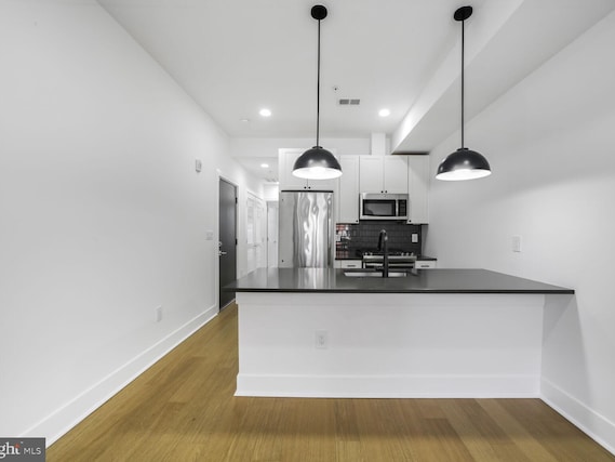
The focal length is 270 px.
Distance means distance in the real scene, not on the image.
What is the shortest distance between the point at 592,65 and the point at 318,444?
270 centimetres

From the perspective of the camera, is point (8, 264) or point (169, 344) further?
point (169, 344)

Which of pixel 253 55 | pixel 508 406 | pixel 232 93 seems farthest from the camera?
pixel 232 93

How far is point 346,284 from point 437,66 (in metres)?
2.11

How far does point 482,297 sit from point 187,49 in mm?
3040

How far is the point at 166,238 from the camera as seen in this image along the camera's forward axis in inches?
106

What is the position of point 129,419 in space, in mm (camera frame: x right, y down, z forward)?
(-1128, 1197, 1773)

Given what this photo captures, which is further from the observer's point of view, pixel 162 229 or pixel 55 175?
pixel 162 229

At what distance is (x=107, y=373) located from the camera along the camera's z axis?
6.48 feet

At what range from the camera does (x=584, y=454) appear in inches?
55.4

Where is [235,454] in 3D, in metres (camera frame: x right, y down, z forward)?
(-0.38, 1.20, 1.47)

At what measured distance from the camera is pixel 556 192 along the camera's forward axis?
180cm

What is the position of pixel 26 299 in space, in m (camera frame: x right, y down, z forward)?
(-1.43, 0.35, 1.44)

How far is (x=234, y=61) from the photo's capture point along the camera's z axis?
2.44m

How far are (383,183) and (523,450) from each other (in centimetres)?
317

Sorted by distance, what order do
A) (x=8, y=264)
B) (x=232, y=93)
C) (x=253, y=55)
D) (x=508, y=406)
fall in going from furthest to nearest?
(x=232, y=93) > (x=253, y=55) > (x=508, y=406) > (x=8, y=264)

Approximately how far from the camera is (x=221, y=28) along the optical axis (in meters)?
2.06

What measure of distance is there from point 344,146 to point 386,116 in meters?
0.95

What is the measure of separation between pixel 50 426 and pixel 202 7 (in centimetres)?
273

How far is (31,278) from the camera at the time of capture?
4.82 feet

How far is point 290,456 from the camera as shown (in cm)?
145

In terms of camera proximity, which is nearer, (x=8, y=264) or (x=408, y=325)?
(x=8, y=264)

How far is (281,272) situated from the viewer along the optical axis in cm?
234
